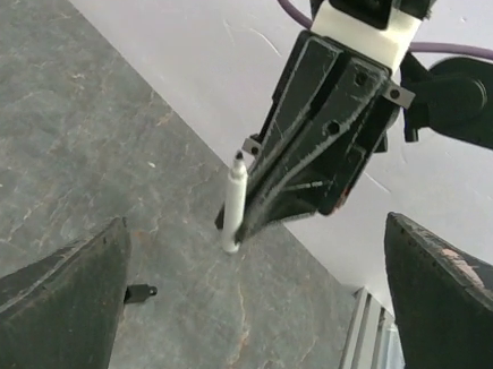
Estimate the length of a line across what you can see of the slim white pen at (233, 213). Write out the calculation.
Physical span ≈ 5.4 cm
Edge pixels: (229, 252), (240, 152)
Span in the image = sqrt((240 - 229)^2 + (252 - 152)^2) = 101 px
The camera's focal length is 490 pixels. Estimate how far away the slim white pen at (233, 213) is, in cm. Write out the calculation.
Distance = focal length * physical span / span in the image = 490 * 5.4 / 101 = 26.2 cm
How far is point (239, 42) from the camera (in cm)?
71.8
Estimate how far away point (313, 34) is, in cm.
29.5
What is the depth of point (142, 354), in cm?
39.5
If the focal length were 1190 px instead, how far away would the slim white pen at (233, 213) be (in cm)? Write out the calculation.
Distance = focal length * physical span / span in the image = 1190 * 5.4 / 101 = 63.6 cm
